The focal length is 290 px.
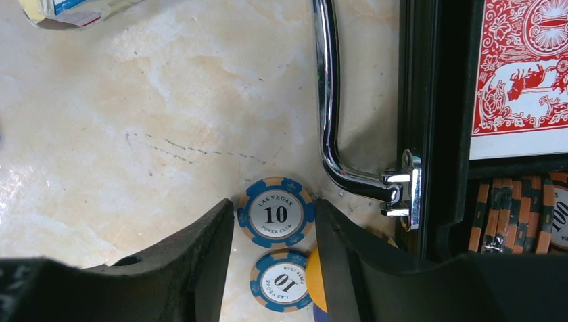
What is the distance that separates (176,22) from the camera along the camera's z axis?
0.417ft

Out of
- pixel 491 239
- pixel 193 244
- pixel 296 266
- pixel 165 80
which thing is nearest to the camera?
pixel 193 244

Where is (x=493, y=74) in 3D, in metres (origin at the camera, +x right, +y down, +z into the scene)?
(0.077, -0.032, 0.107)

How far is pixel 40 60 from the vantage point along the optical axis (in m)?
0.129

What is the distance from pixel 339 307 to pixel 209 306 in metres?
0.042

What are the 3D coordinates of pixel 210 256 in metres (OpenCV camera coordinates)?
(-0.024, 0.031, 0.096)

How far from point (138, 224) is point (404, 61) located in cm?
15.0

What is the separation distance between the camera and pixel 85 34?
0.127 m

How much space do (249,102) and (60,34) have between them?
8.7cm

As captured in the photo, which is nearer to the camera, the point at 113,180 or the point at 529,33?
the point at 529,33

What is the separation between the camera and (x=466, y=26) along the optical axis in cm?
9.3

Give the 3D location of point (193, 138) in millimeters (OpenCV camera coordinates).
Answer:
(-44, -11, 141)

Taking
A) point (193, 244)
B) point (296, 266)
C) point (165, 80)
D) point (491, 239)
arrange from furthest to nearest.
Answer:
point (296, 266) > point (165, 80) > point (491, 239) > point (193, 244)

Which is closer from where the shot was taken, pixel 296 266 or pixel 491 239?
pixel 491 239

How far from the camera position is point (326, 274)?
0.111 m

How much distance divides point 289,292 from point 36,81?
0.163 m

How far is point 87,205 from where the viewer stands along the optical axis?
0.148 meters

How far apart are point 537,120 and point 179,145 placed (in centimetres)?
15.3

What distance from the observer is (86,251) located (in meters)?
0.156

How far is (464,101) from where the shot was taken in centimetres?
9.8

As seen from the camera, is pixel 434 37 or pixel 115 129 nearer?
pixel 434 37

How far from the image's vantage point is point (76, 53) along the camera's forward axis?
129mm
